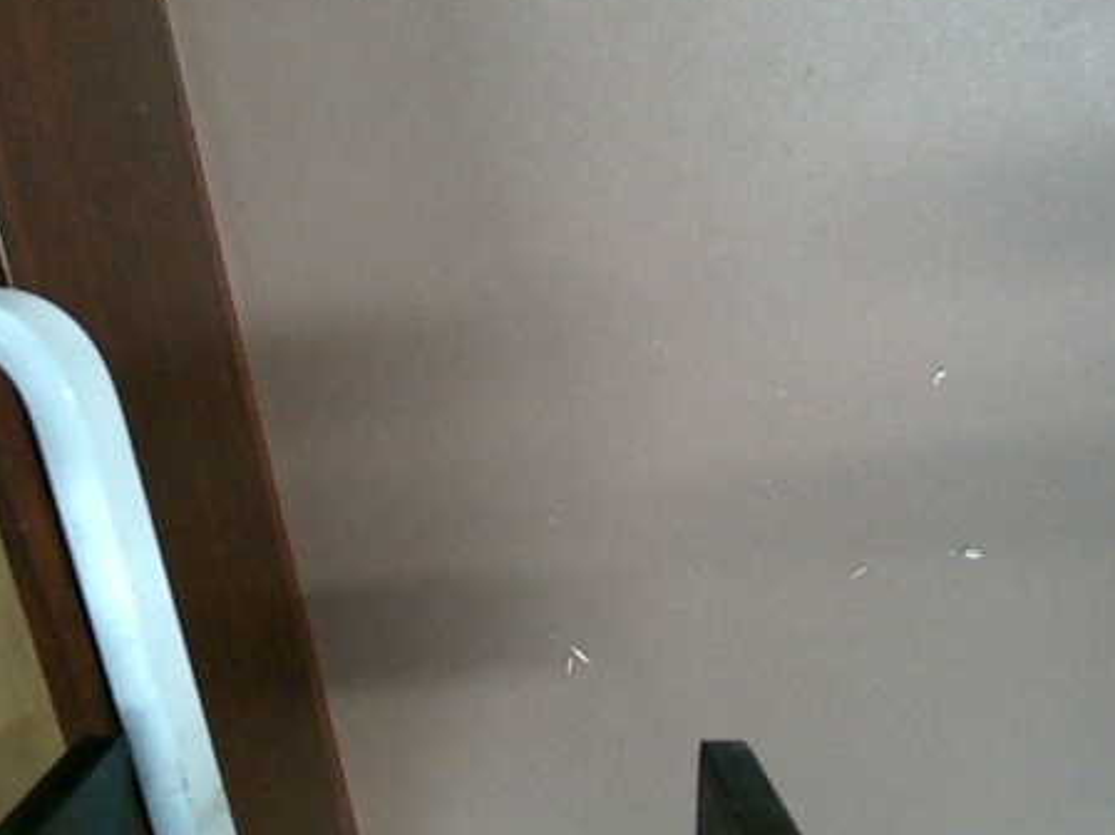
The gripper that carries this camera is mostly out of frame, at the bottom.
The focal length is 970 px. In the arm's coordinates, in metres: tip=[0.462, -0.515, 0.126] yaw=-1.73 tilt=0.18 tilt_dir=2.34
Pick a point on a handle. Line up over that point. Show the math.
Handle: at (110, 545)
Going straight down, the gripper lands at: (491, 531)
Offset right in the picture ~ -0.039 m
Offset up in the picture ~ 0.052 m
Picture right, in the arm's axes = (cos(yaw), sin(yaw)) = (cos(-1.73), sin(-1.73)) = (-0.159, -0.987)
Picture up, in the arm's axes = (-sin(yaw), cos(yaw)) = (0.987, -0.159)
Move = offset right * picture right + offset up * picture up = -0.039 * (-0.159, -0.987) + 0.052 * (0.987, -0.159) = (0.058, 0.030) m
Goal = tip + move = (0.462, -0.515) + (0.058, 0.030) = (0.520, -0.485) m
Length of the move = sqrt(0.058**2 + 0.030**2) = 0.065 m
Already lined up (within 0.02 m)? 0.065 >= 0.02, so no
